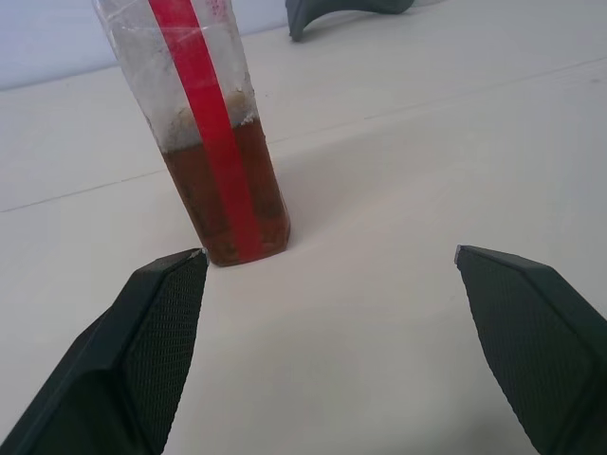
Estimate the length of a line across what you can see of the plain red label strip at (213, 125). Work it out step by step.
Real size ≈ 1.3 cm
Edges: (199, 130), (229, 120)
Apparent size = sqrt((229 - 199)^2 + (130 - 120)^2) = 32 px
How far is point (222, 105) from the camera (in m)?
0.152
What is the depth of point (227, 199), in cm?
17.1
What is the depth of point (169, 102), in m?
0.148
